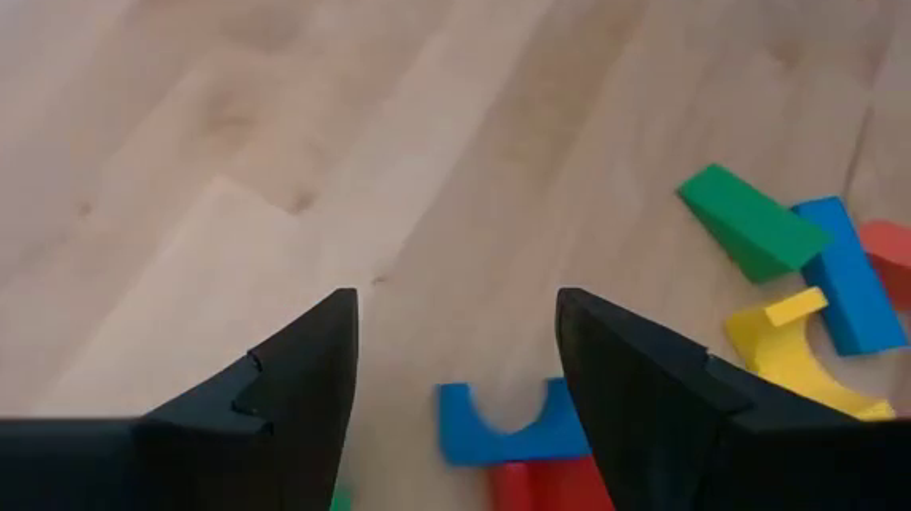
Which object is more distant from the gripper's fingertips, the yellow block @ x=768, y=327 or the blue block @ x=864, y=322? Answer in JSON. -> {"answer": "blue block"}
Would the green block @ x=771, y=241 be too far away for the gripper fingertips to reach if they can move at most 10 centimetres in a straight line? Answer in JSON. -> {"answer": true}
